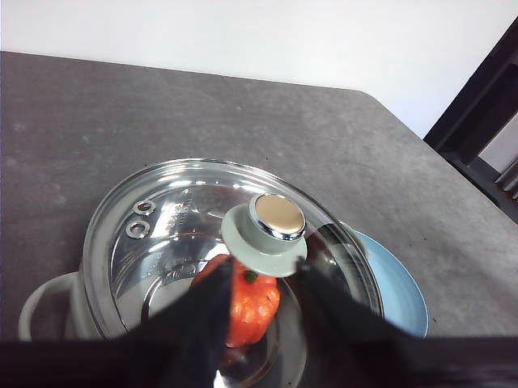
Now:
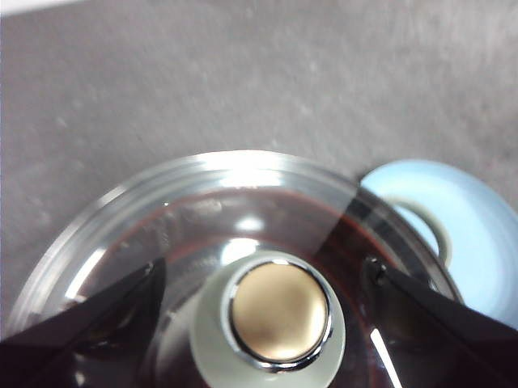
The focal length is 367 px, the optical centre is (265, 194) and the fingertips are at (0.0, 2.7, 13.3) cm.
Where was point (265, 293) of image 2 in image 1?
[272, 205]
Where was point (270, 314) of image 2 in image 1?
[275, 213]
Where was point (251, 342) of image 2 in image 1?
[265, 221]
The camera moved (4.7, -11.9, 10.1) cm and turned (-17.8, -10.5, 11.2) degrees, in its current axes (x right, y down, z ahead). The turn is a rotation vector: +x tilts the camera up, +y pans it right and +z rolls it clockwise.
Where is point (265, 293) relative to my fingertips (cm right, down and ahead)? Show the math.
Same point in image 1: (272, 205)
Lens distortion: small
Without the rotation = (272, 205) rotated by (17.8, 10.5, -11.2) degrees = (333, 79)
Parallax in y = 79 - 293 = -214 px
Pixels from centre = 79 - 194 = -115 px
Depth = (focal length * move down - pixels from centre * move ahead) / parallax = (367 * (-11.9) - (-115) * 10.1) / (-214) = (-4367.3 - (-1161.5)) / (-214) = -3205.8 / (-214) = 15.0 cm
Right of the camera = (x - centre x) * depth / focal length = (265 - 265) * 15.0 / 367 = 0.0 cm
Down from the camera = (y - centre y) * depth / focal length = (293 - 194) * 15.0 / 367 = 4.0 cm
Offset = (right, down, depth) - fingertips = (0.0, 4.0, 15.0) - (0.0, 2.7, 13.3) = (0.0, 1.3, 1.7) cm
Would the fingertips close on that exact spot? no
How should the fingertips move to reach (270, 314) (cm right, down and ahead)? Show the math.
Same point in image 1: (275, 213)
Lens distortion: small
Without the rotation = (275, 213) rotated by (17.8, 10.5, -11.2) degrees = (337, 87)
Parallax in y = 87 - 314 = -227 px
Pixels from centre = 87 - 194 = -107 px
Depth = (focal length * move down - pixels from centre * move ahead) / parallax = (367 * (-11.9) - (-107) * 10.1) / (-227) = (-4367.3 - (-1080.7)) / (-227) = -3286.6 / (-227) = 14.5 cm
Right of the camera = (x - centre x) * depth / focal length = (270 - 265) * 14.5 / 367 = 0.2 cm
Down from the camera = (y - centre y) * depth / focal length = (314 - 194) * 14.5 / 367 = 4.7 cm
Offset = (right, down, depth) - fingertips = (0.2, 4.7, 14.5) - (0.0, 2.7, 13.3) = (0.2, 2.0, 1.2) cm
Would the fingertips close on that exact spot? no
